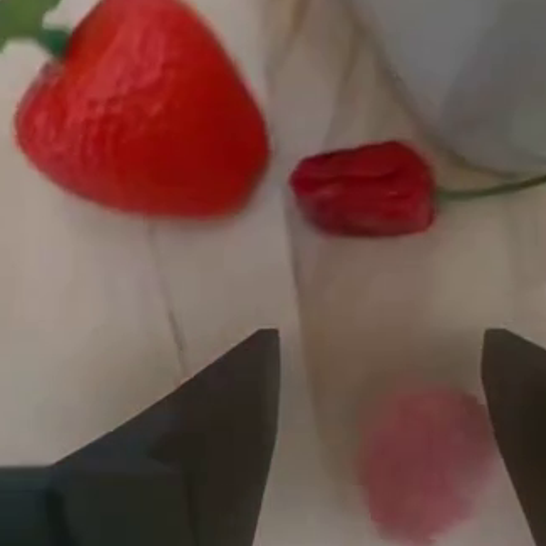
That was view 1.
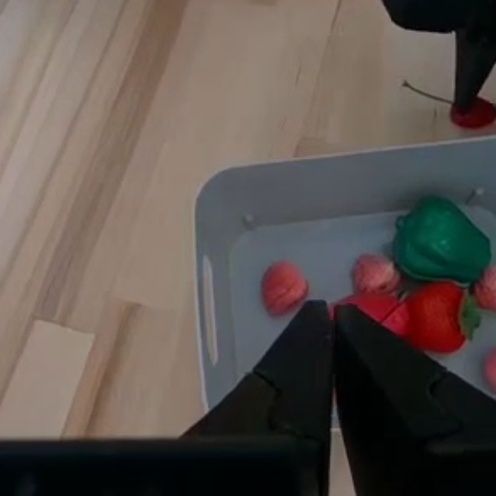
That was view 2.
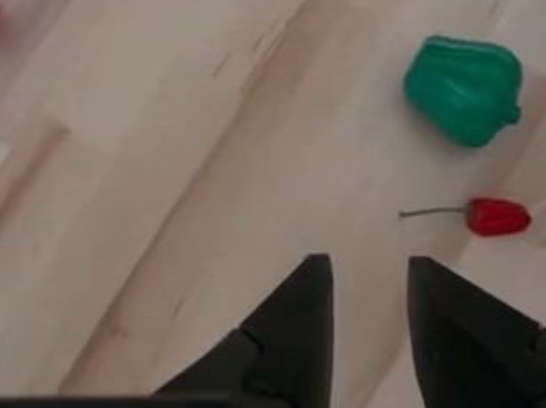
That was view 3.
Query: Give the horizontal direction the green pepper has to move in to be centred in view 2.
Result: left
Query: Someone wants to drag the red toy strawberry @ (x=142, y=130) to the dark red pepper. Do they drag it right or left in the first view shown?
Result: right
